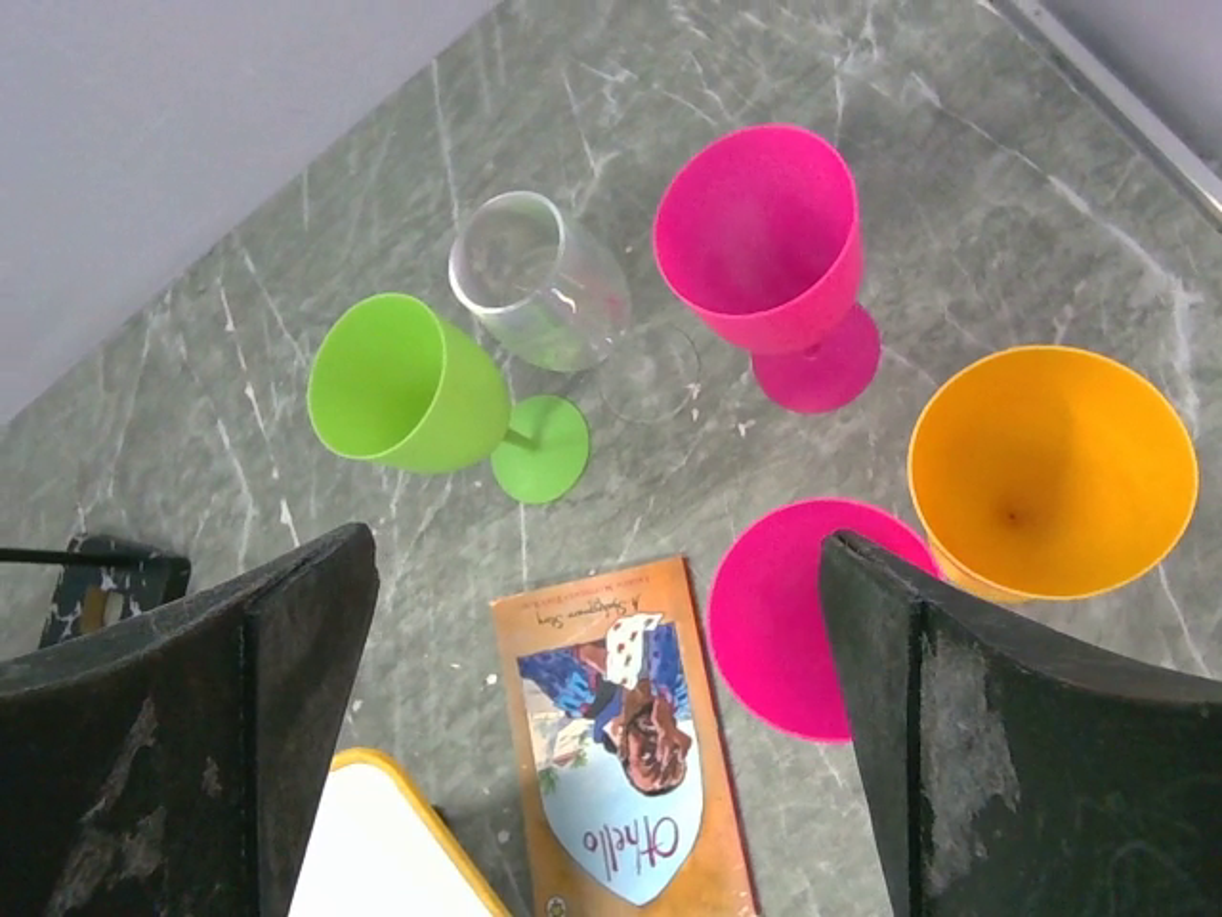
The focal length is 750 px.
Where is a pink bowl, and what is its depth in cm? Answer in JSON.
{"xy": [757, 228], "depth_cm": 35.2}
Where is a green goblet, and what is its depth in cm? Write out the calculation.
Location: (405, 392)
Endpoints: (435, 472), (469, 337)
Apparent size = sqrt((469 - 435)^2 + (472 - 337)^2) = 139 px
Physical size ≈ 7.1 cm
Distance from the camera = focal length * physical size / apparent size = 750 * 7.1 / 139 = 38.3 cm
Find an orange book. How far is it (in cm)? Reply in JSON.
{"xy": [634, 835], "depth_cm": 42.3}
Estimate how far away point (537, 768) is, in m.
0.45
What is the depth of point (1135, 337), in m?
0.38
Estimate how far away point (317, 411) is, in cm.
37.1
